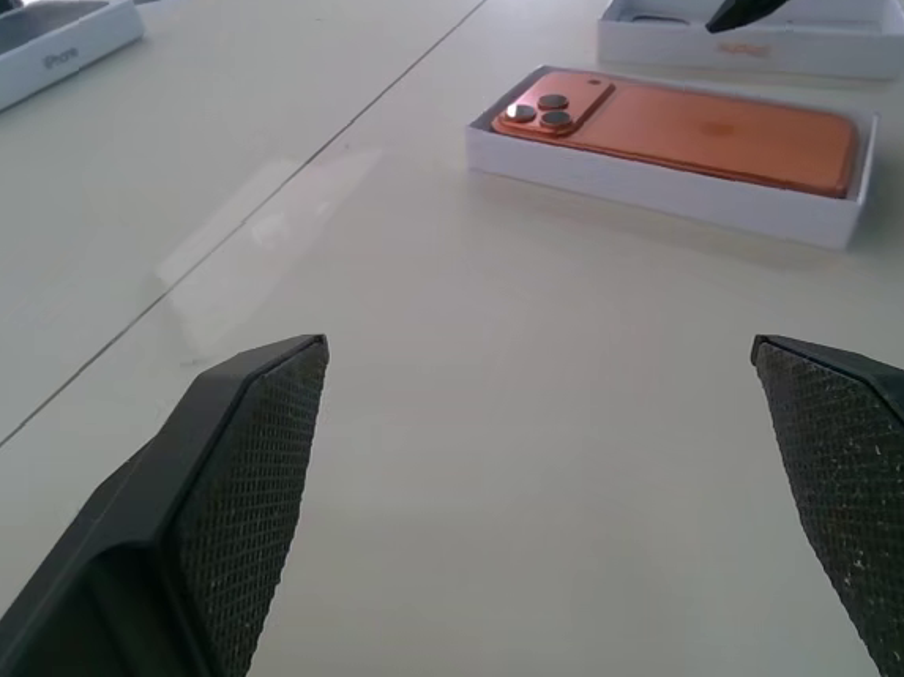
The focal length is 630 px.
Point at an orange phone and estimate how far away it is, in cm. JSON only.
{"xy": [720, 136], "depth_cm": 28.1}
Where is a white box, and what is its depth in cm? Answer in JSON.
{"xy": [789, 215], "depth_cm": 25.0}
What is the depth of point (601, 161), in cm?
27.7
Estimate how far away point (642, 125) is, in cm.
29.4
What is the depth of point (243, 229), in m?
0.293
